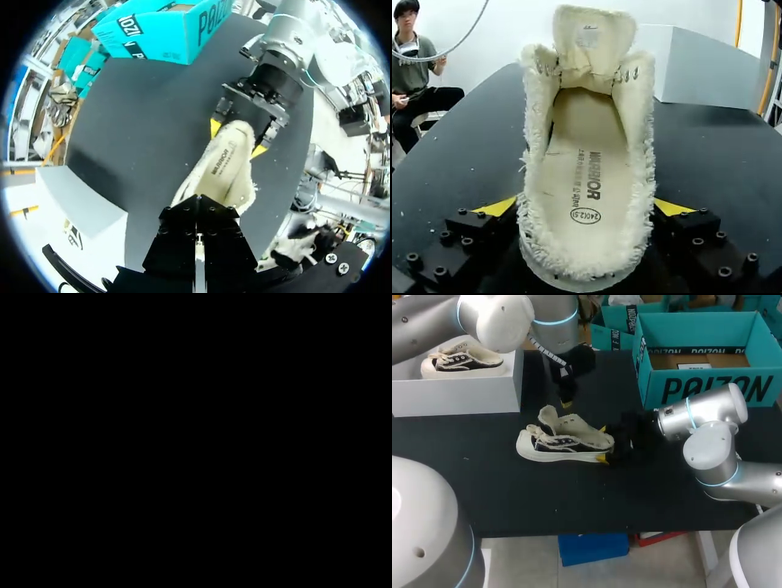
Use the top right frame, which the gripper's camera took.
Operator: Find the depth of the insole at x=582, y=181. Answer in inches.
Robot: about 4.8 inches
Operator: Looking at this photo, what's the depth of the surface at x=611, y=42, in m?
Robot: about 0.141 metres
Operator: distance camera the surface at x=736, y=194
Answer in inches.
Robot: about 5.5 inches
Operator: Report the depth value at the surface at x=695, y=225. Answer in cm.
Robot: about 6.6 centimetres
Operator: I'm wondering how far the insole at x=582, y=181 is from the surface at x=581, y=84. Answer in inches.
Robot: about 3.6 inches
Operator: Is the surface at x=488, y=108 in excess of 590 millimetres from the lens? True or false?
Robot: false
